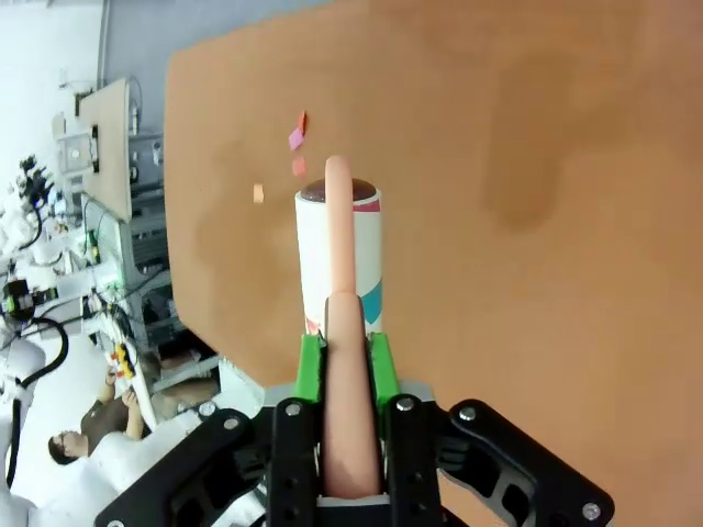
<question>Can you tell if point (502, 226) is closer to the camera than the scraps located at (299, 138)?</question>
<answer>yep</answer>
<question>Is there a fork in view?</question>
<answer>nope</answer>
